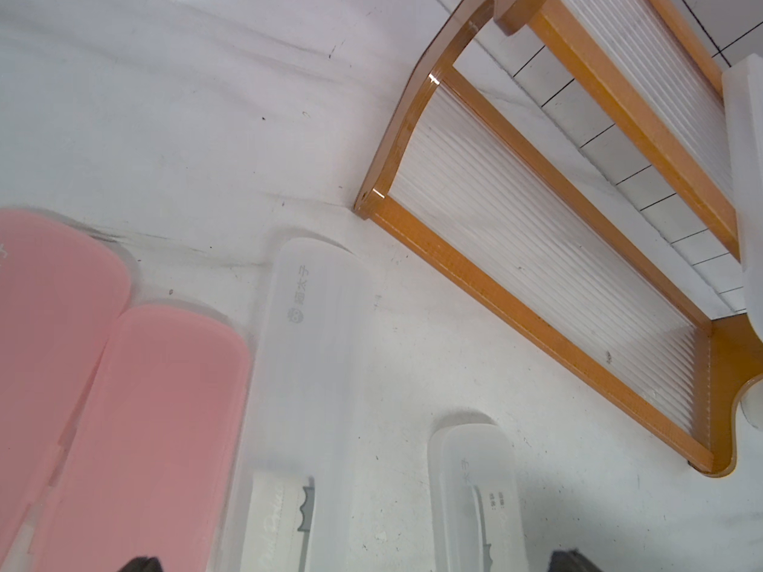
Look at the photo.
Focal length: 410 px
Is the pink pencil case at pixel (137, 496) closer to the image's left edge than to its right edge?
yes
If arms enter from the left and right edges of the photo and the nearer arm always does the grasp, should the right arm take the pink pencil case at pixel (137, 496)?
no
